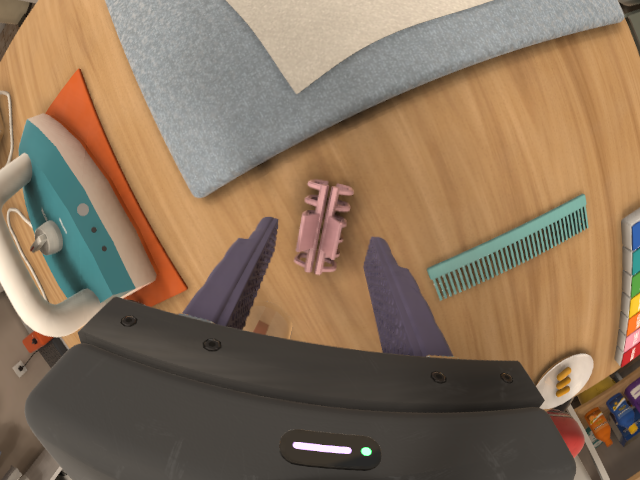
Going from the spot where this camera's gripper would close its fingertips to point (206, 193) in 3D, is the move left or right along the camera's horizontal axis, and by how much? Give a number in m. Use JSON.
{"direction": "left", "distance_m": 0.097}

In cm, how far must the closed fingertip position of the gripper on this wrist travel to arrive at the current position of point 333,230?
1.5

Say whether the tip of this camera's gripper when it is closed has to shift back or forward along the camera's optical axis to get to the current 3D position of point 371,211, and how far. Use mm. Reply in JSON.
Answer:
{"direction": "forward", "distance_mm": 39}

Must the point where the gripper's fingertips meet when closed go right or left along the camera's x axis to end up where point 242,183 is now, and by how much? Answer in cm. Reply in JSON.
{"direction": "left", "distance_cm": 6.7}

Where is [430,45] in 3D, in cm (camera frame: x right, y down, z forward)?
(8.0, -14.0, 18.1)

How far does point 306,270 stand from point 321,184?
0.069 metres

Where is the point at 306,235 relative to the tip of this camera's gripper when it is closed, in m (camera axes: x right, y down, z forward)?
(-0.011, -0.006, 0.012)

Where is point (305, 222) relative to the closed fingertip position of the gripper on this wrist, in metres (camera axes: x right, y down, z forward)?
(-0.012, -0.015, 0.005)

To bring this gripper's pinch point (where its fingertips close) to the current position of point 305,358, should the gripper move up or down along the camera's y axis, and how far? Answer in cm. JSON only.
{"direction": "down", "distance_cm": 2.7}

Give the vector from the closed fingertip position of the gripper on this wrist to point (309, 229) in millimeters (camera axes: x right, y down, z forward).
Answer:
(-9, -10, 12)

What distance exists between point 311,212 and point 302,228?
0.036 m

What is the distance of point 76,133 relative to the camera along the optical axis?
0.815 feet

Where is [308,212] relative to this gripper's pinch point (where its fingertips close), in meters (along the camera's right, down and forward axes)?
(-0.011, -0.024, 0.035)

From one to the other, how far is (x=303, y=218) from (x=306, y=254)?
0.186ft

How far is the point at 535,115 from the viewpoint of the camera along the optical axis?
0.199m

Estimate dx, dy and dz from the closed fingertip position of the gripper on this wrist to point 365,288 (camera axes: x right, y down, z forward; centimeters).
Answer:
(4.0, 4.1, 6.3)

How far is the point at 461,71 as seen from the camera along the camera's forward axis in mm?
198

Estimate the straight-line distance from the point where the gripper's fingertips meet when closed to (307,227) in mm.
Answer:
18

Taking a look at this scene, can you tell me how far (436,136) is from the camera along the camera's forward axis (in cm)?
22.0

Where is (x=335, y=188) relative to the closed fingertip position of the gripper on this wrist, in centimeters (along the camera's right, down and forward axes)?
(1.0, -3.9, 0.7)
